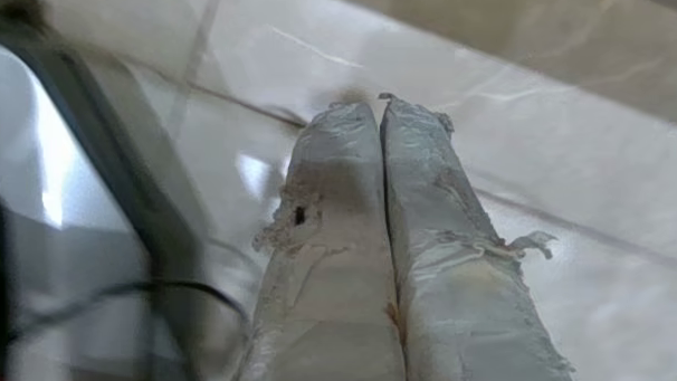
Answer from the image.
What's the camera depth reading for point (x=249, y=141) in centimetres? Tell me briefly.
Roughly 59.5 centimeters from the viewpoint.
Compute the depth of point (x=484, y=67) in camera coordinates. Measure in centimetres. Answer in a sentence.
I'd say 57.5 centimeters.
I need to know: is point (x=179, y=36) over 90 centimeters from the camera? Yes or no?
No
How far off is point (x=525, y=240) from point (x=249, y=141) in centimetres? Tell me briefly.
Estimated: 24.6 centimeters.
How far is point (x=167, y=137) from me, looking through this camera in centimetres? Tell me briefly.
Estimated at 59.5 centimeters.
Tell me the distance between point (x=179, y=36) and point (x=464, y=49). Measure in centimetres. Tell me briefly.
About 23.1 centimeters, straight-line.
